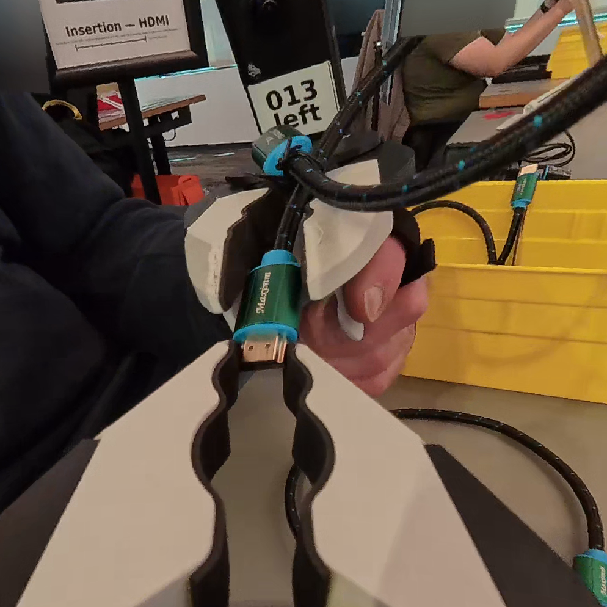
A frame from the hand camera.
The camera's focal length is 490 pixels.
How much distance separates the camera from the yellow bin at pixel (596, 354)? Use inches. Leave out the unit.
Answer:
13.4
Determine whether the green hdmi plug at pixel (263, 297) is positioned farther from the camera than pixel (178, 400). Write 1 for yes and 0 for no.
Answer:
1
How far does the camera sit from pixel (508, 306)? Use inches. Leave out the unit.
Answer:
13.5
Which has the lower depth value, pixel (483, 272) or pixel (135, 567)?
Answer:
pixel (135, 567)
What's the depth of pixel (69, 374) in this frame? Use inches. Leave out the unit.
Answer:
13.0
